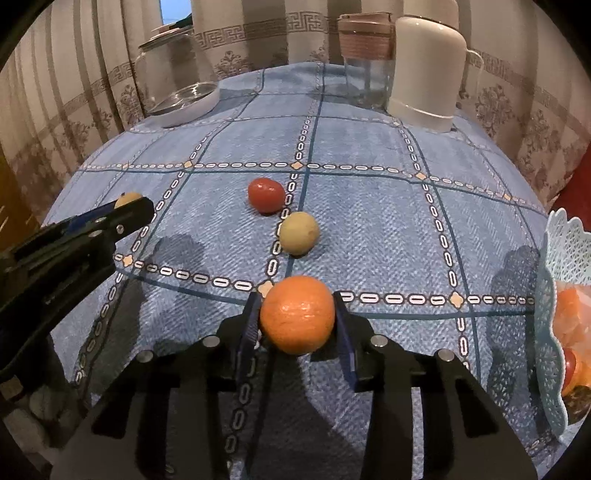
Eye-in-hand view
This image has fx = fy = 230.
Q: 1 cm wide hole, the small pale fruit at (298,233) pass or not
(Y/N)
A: N
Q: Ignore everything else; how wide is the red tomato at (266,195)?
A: 2.9 cm
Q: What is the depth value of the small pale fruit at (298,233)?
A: 13.9 cm
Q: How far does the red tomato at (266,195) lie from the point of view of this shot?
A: 16.4 cm
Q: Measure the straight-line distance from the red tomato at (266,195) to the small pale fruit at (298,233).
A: 4.5 cm
